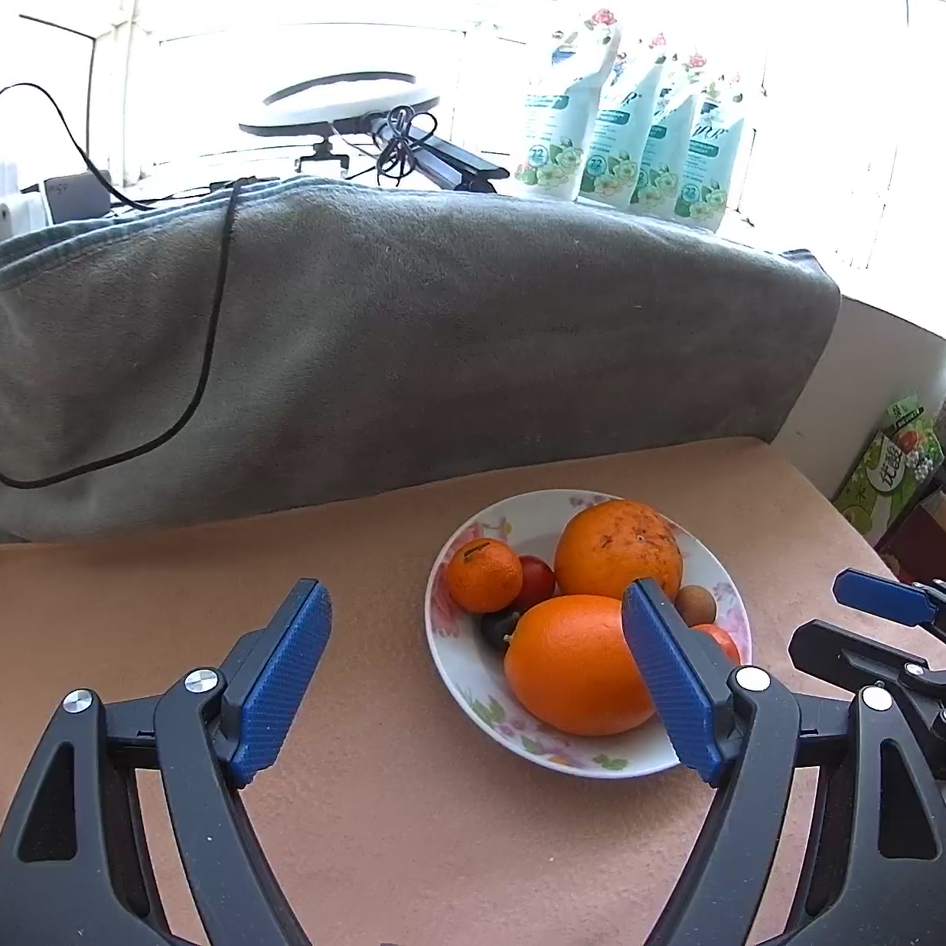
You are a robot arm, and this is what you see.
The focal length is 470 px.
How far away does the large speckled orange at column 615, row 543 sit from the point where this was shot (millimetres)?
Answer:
224 mm
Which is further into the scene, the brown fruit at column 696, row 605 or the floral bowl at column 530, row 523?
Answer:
the floral bowl
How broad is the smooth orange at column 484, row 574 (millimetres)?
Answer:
37 mm
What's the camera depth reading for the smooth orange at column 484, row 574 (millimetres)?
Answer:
213 mm
